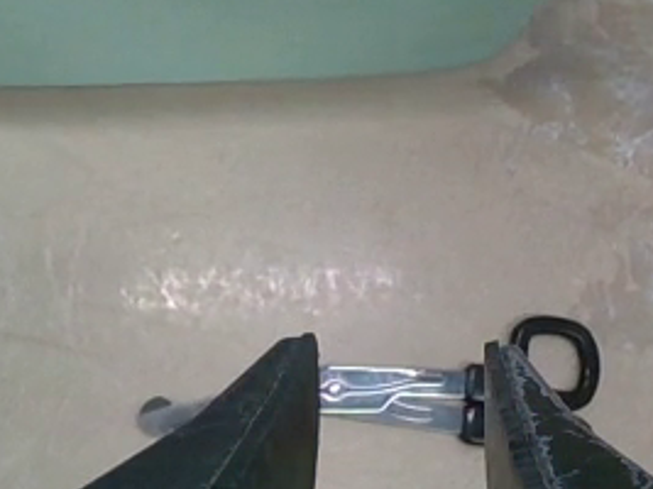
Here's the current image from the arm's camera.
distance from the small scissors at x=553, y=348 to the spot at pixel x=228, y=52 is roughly 14.5 centimeters
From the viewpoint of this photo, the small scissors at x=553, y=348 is 32.2 centimeters away.
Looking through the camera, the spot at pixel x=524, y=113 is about 33.9 centimeters away.
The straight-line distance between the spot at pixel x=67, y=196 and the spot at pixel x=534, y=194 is 15.5 centimeters.
